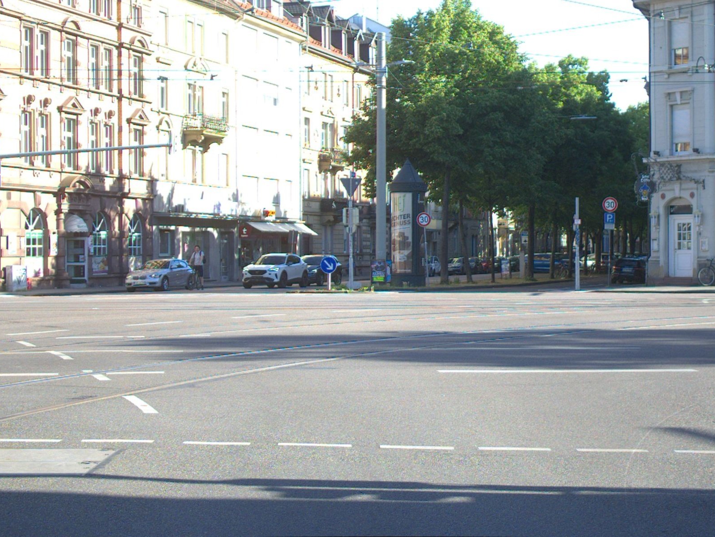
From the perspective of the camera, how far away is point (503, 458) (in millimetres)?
10560

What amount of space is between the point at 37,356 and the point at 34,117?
47512mm

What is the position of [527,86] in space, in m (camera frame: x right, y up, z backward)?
(7.66, 8.12, -68.79)

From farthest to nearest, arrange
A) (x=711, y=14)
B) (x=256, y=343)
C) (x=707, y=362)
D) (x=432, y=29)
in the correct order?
(x=432, y=29)
(x=711, y=14)
(x=256, y=343)
(x=707, y=362)

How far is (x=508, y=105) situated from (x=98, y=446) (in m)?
60.0

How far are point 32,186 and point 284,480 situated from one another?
5629cm

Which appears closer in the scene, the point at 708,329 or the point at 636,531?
the point at 636,531

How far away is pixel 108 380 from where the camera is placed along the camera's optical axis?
15660 mm

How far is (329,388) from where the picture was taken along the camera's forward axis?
49.2 ft

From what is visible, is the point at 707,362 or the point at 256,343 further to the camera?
the point at 256,343

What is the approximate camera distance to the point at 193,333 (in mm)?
23712

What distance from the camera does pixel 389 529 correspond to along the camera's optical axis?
7.91 meters

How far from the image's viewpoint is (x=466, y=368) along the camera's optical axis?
17.4 meters

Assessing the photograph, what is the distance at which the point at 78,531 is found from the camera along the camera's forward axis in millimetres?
7766

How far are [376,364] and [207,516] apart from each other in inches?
374

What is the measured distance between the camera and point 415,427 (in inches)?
476

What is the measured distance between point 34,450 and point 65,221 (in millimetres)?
57855

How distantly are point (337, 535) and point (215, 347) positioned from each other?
12634 mm

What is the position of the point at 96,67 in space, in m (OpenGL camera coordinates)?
(-11.92, 9.11, -70.03)

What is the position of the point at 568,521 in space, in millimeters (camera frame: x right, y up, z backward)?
(1147, -1364, -8301)

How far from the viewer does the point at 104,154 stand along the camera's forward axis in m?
71.1

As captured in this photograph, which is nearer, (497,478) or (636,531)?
(636,531)

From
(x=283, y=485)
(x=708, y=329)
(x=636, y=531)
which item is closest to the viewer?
(x=636, y=531)
